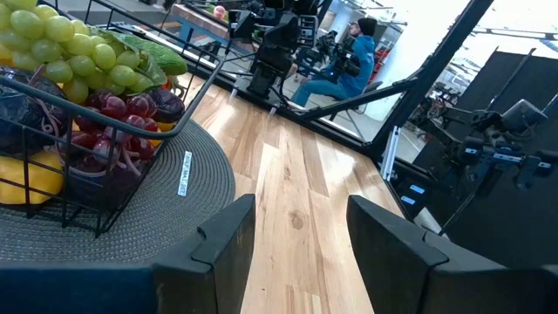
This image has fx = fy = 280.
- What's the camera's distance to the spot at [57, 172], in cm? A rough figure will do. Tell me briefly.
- The estimated depth of the spot at [57, 172] from the camera is 20 centimetres.
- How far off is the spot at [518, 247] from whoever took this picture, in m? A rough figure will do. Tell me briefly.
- The z-distance from the camera to the spot at [518, 247] is 2.05 metres.
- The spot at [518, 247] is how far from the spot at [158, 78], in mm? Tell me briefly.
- The estimated distance from the spot at [518, 247] to the spot at [158, 78] is 2680 millimetres.
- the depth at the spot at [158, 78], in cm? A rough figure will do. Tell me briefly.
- In this image, the depth of the spot at [158, 78] is roughly 27 centimetres.
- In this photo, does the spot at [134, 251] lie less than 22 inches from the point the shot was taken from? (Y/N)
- Y
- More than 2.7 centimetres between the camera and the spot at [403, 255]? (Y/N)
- Y
